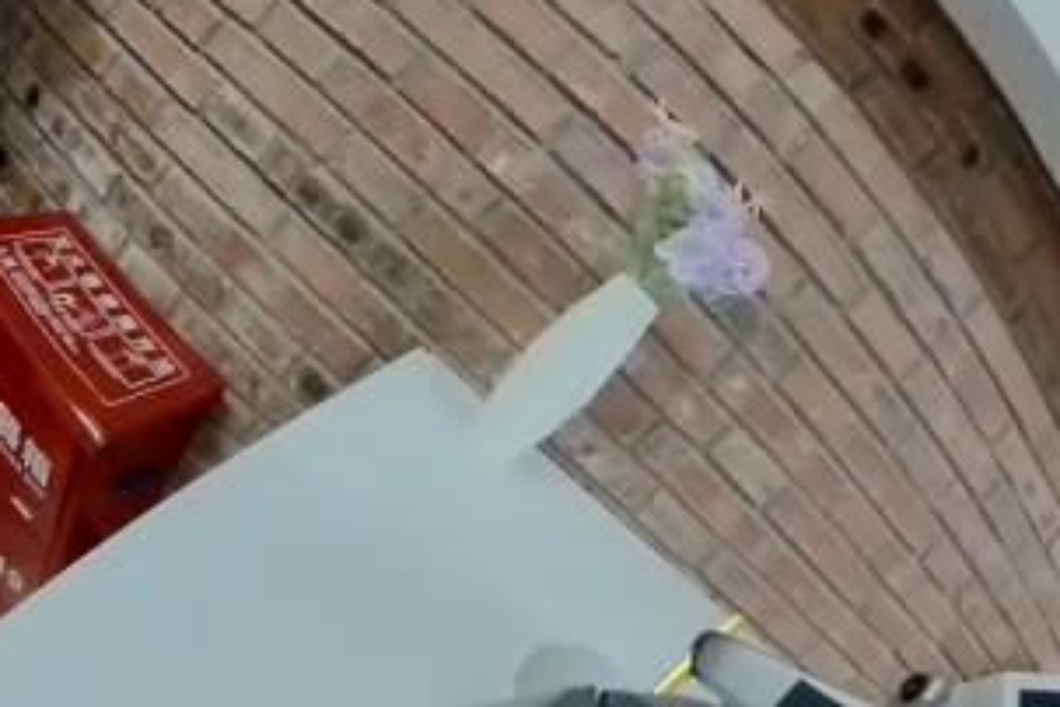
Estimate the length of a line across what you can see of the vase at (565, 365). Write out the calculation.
Physical size ~ 20.8 cm
Edges: (483, 448), (641, 290)
Size in the image = sqrt((641 - 483)**2 + (448 - 290)**2) = 223 px
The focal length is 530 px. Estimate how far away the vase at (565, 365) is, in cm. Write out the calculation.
Distance from the camera = focal length * physical size / size in the image = 530 * 20.8 / 223 = 49.4 cm
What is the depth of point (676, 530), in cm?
68.1
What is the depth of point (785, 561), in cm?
70.3
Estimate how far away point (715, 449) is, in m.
0.645
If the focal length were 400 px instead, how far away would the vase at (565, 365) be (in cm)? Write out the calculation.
Distance from the camera = focal length * physical size / size in the image = 400 * 20.8 / 223 = 37.3 cm
